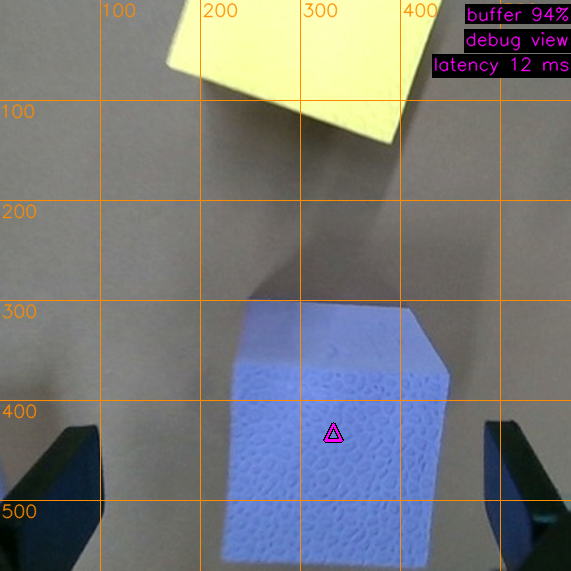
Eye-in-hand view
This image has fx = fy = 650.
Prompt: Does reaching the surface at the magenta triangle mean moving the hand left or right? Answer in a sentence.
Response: The answer is right.

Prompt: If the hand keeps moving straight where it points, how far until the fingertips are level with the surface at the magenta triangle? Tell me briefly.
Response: 8 mm from the fingertips.

